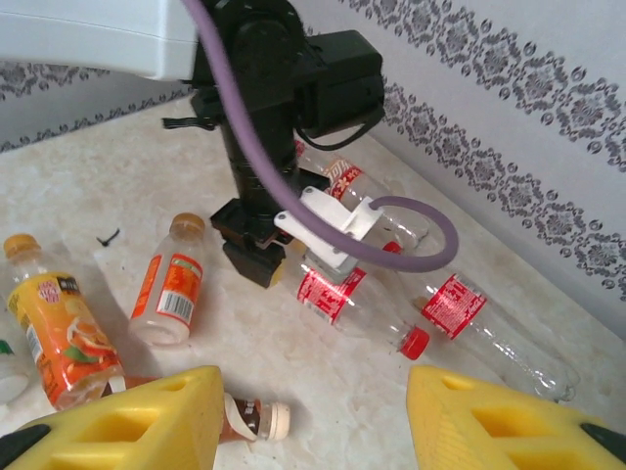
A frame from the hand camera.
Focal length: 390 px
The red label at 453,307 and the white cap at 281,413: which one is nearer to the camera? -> The closer one is the white cap.
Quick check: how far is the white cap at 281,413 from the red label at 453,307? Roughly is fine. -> About 21cm, straight-line.
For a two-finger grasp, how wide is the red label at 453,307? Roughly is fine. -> Approximately 5cm.
